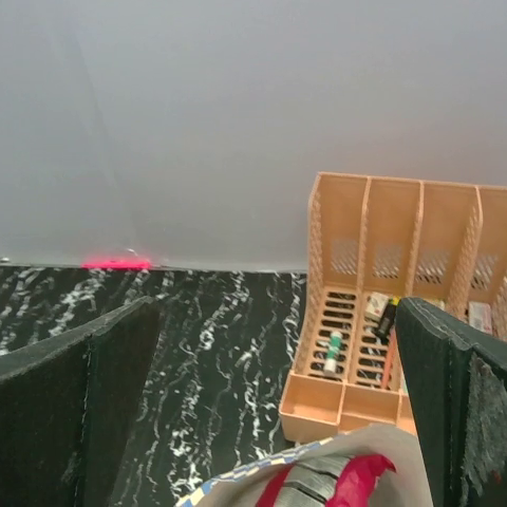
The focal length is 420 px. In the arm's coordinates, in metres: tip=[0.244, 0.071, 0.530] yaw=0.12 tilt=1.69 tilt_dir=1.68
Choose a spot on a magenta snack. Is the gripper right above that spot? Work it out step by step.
Magenta snack: at (355, 482)
Spot straight below the gripper: below the image
Error right in the image ≈ 0.040 m
Error up in the image ≈ 0.047 m
Image right, in the arm's axes = (cos(yaw), sin(yaw)) = (cos(0.12), sin(0.12)) = (0.993, 0.120)
Image up, in the arm's axes = (-sin(yaw), cos(yaw)) = (-0.120, 0.993)
Move = error right × image right + error up × image up = 0.040 × (0.993, 0.120) + 0.047 × (-0.120, 0.993) = (0.034, 0.051) m
Goal = tip + move = (0.244, 0.071) + (0.034, 0.051) = (0.278, 0.122) m
Length of the move = √(0.034² + 0.051²) = 0.061 m
Lined up (within 0.02 m)? 0.061 ≥ 0.02, so no
